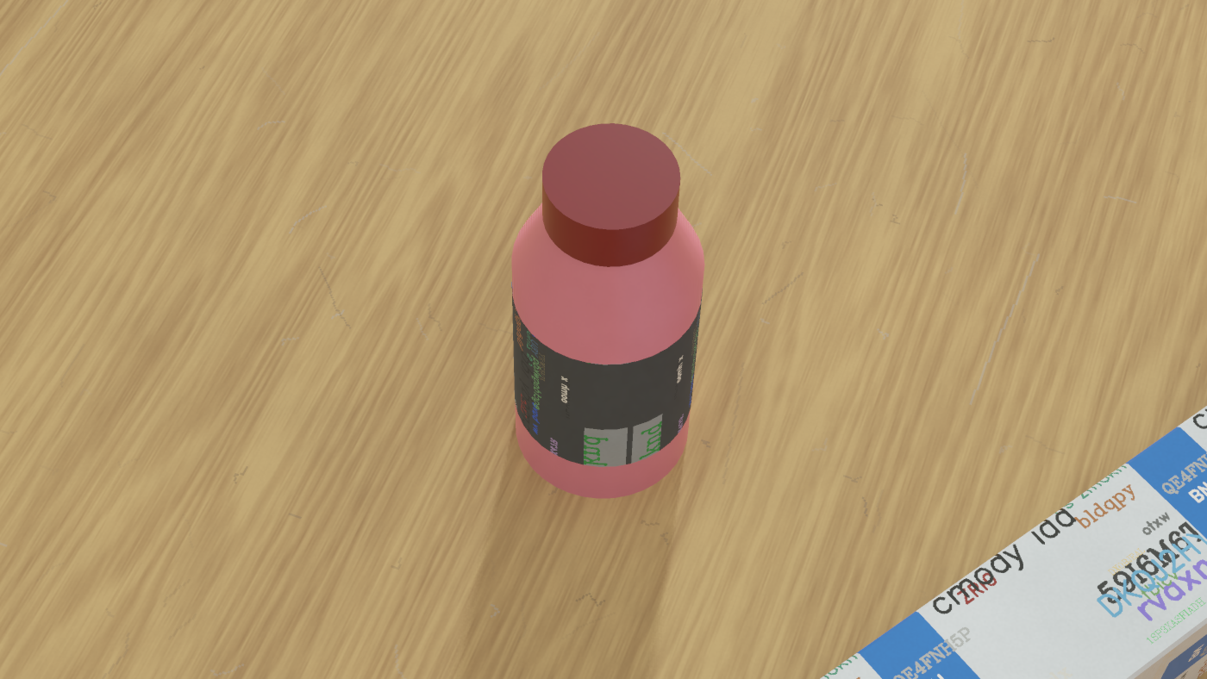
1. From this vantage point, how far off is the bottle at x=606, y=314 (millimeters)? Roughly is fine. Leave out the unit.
460
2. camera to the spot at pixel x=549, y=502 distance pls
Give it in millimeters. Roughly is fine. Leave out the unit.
517
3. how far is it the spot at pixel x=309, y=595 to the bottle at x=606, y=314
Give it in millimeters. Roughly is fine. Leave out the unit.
106
